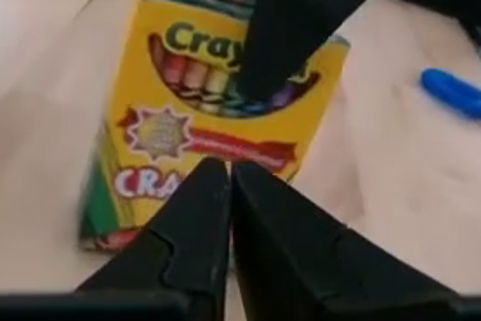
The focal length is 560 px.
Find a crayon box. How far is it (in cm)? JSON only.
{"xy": [181, 118], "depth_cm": 18.3}
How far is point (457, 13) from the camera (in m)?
0.593
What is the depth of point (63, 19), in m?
0.354
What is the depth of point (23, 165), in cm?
23.8
